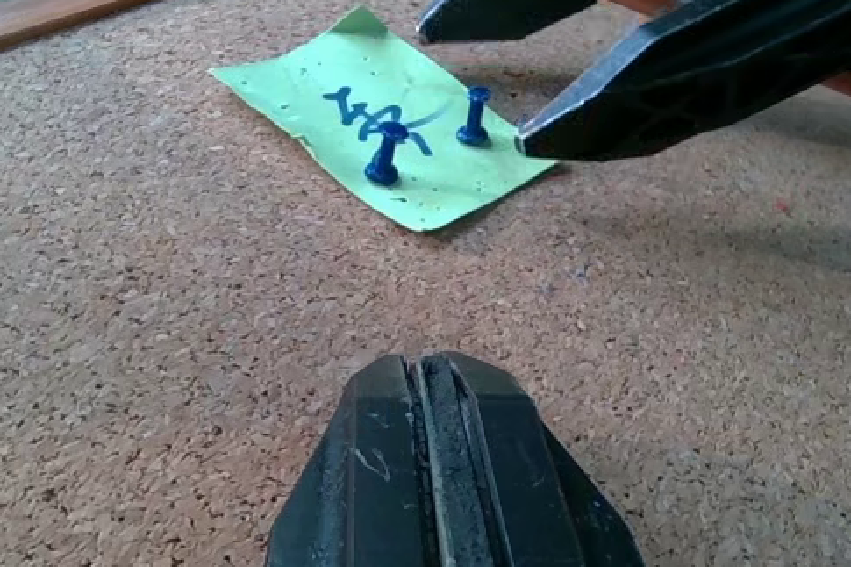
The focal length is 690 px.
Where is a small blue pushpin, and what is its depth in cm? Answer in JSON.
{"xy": [383, 172], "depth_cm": 15.2}
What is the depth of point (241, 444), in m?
0.104
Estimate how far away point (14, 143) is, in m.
0.144
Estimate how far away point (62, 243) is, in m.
0.127
